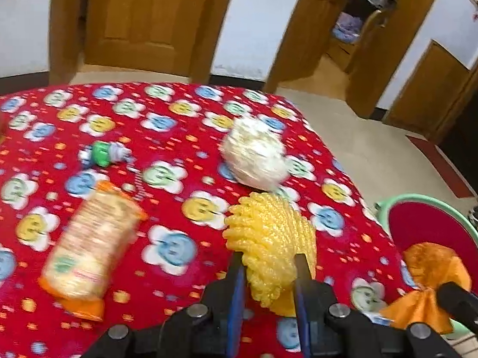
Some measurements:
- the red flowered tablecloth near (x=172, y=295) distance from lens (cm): 15.5
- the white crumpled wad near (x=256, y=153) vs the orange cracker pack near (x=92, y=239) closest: orange cracker pack
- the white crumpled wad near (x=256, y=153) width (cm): 6.8
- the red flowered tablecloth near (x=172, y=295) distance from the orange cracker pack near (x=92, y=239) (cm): 6.4
